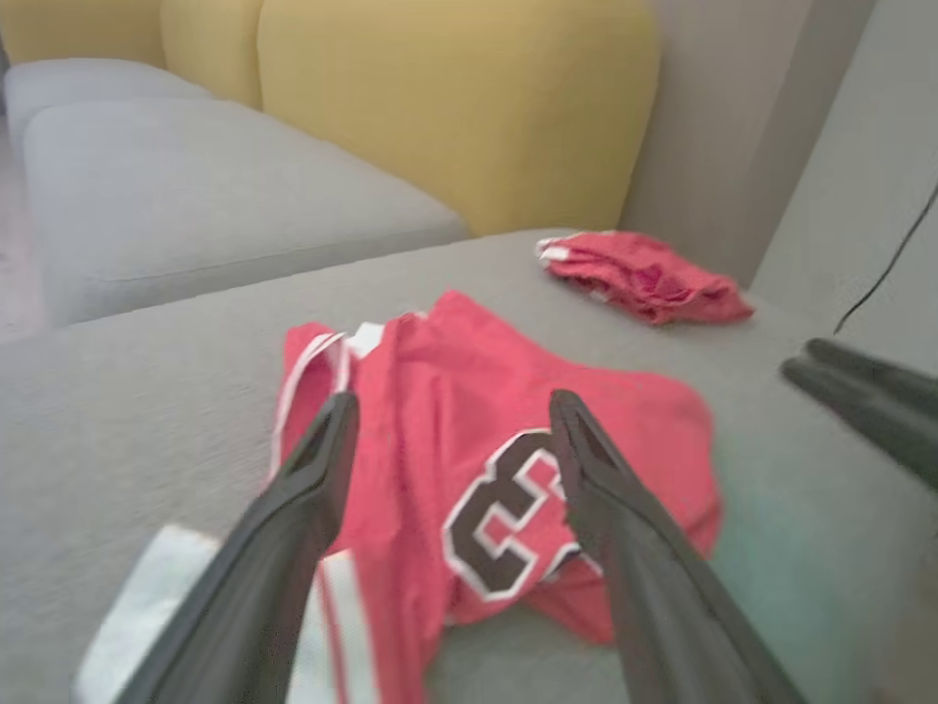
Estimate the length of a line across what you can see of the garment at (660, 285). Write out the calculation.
Physical size ≈ 19.1 cm
Opposite edges: (557, 238), (738, 320)
Size in pixels = √((738 − 557)² + (320 − 238)²) = 199 px
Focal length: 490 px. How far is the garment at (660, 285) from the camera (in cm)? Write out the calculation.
Depth = focal length × physical size / size in pixels = 490 × 19.1 / 199 = 47.0 cm
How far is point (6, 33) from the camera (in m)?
1.88
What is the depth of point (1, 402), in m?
0.28
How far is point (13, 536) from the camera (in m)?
0.21
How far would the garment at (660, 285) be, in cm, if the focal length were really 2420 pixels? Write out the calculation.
Depth = focal length × physical size / size in pixels = 2420 × 19.1 / 199 = 232.3 cm
